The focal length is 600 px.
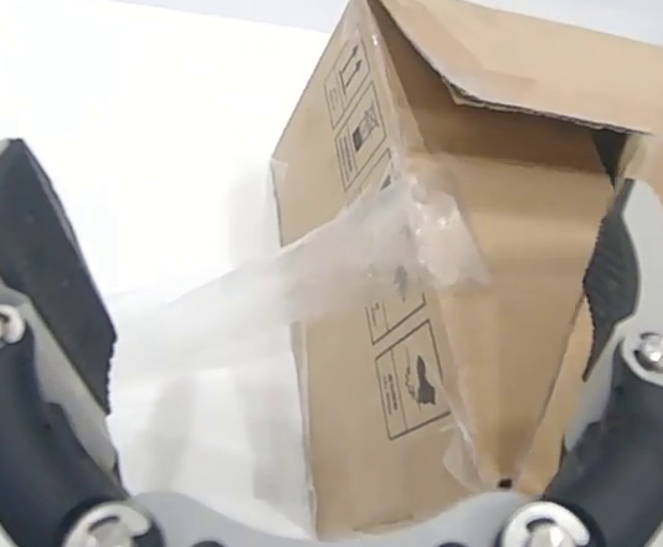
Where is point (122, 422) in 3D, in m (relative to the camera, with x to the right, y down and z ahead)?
(-0.106, 0.075, 0.316)

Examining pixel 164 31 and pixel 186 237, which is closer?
pixel 186 237

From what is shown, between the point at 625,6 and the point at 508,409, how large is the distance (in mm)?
2308

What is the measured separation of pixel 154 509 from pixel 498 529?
0.036m

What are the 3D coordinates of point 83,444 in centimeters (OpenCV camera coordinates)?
(-3.5, 2.4, 8.7)

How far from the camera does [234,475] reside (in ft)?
1.072

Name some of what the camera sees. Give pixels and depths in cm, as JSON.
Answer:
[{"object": "cardboard box", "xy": [380, 170], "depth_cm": 25.9}]

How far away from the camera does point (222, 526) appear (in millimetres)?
67

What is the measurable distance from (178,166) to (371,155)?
0.564ft

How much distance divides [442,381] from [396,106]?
0.378 ft

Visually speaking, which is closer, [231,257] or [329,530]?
[329,530]

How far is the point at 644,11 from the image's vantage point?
2.056m

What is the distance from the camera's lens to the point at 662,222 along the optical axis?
0.109 metres

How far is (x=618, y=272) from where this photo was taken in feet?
0.354

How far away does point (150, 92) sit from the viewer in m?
0.405

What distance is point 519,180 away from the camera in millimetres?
258

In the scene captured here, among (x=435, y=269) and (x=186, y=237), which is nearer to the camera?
(x=435, y=269)

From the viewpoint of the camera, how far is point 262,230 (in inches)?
15.44
